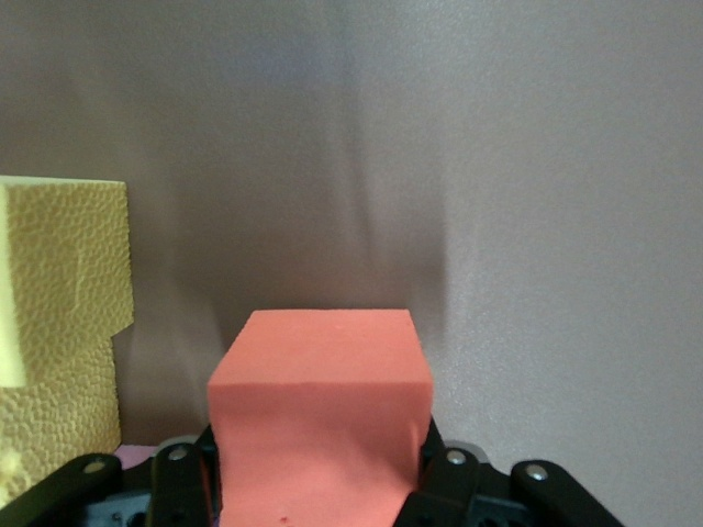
Q: Let me know the depth of the surface at 482,63. Use cm.
A: 15.2
Q: How far apart, point to point, are the surface at 29,309 and the surface at 645,345, in cm?
A: 21.8
Q: distance camera the surface at 204,271
Use cm.
A: 17.3
Q: For this image, determine the depth of the surface at 270,458. Use cm.
A: 11.8
Q: distance from the surface at 649,258 to the surface at 204,271, in cm?
A: 17.6
Q: Tell me the distance from the camera to the surface at 29,309. Use cm.
A: 12.2
Q: Now determine: the surface at 131,430 or the surface at 649,258, which is farther from the camera?
A: surface at 131,430
